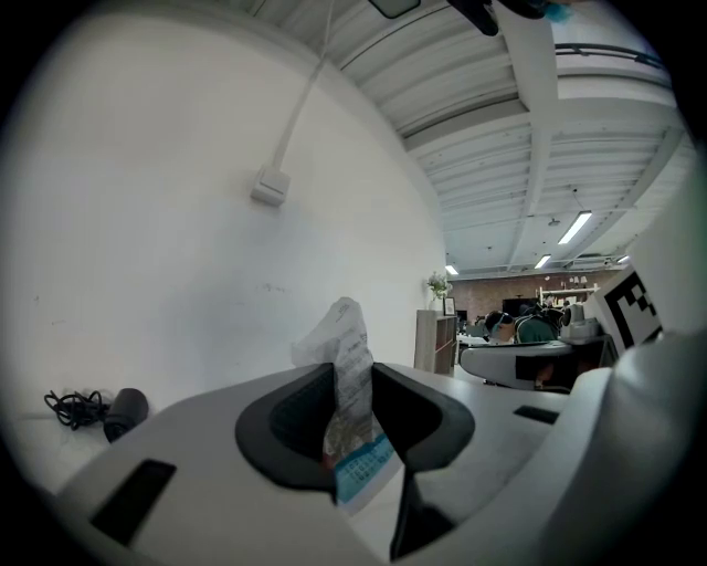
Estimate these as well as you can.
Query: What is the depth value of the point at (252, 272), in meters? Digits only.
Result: 0.37
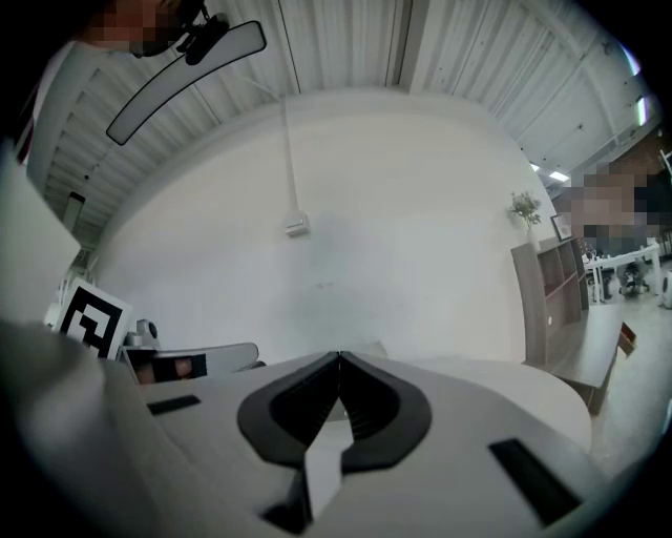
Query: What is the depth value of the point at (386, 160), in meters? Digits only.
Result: 0.66
